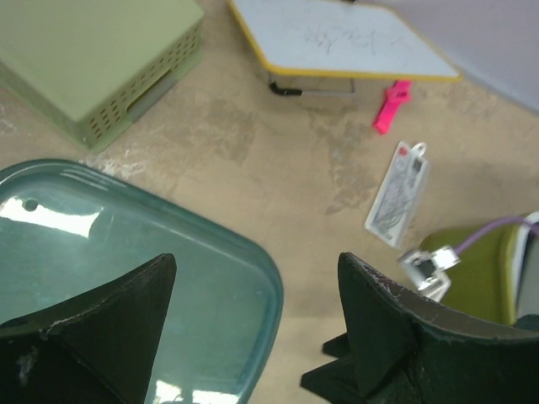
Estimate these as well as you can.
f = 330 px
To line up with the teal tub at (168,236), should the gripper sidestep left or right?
left
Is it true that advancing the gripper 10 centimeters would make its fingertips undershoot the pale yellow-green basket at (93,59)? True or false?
true
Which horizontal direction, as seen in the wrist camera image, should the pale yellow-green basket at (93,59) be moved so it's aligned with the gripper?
right
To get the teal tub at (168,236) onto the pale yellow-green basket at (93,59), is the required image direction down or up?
up
